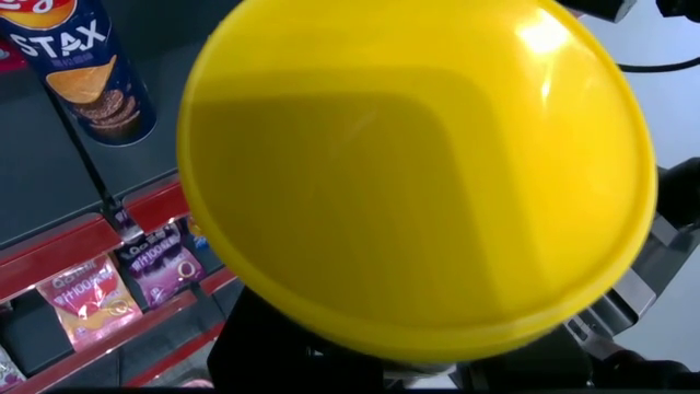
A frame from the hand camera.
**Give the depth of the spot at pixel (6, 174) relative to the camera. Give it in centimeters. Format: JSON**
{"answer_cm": 31.1}

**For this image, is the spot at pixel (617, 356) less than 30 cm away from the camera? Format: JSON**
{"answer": false}

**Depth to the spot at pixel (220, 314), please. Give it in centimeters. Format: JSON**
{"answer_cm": 103.2}

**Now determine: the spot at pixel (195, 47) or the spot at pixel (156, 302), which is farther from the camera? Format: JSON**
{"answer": "spot at pixel (156, 302)"}

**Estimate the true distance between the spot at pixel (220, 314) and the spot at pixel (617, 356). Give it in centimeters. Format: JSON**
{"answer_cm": 94.4}

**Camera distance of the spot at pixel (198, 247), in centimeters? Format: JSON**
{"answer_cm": 70.3}

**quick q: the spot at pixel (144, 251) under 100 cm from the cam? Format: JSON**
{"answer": true}

